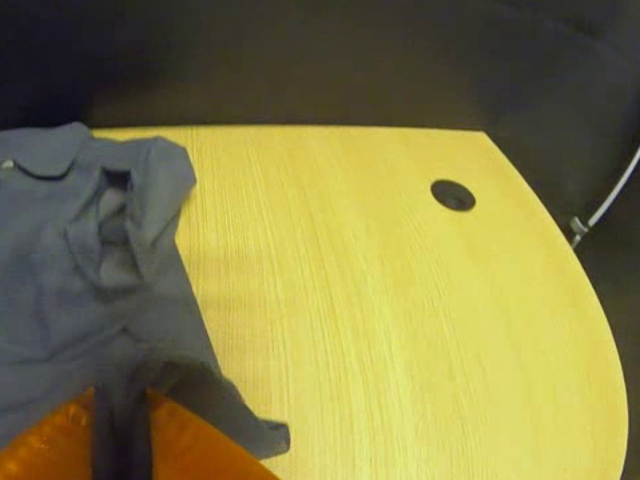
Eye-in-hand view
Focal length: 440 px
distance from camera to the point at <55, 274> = 24.0 cm
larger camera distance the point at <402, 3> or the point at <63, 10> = The point at <402, 3>
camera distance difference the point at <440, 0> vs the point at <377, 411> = 8.5 cm
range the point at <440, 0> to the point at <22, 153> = 48.2 cm
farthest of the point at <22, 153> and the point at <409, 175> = The point at <409, 175>
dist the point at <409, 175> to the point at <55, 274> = 38.4 cm
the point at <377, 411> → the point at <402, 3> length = 39.3 cm
